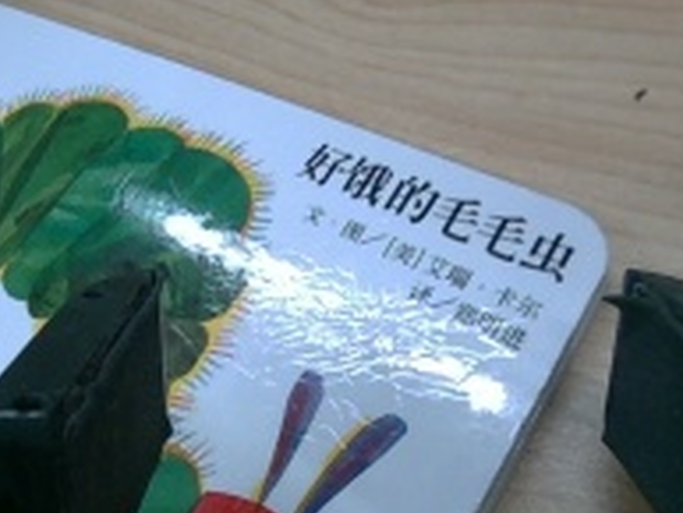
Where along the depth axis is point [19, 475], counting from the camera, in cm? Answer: approx. 6.4 cm
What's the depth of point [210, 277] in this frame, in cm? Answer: approx. 13.7 cm
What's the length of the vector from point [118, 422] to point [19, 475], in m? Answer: approx. 0.014 m
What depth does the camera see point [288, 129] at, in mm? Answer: approx. 148 mm
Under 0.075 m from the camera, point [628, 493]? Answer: no
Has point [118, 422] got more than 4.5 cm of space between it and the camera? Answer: yes
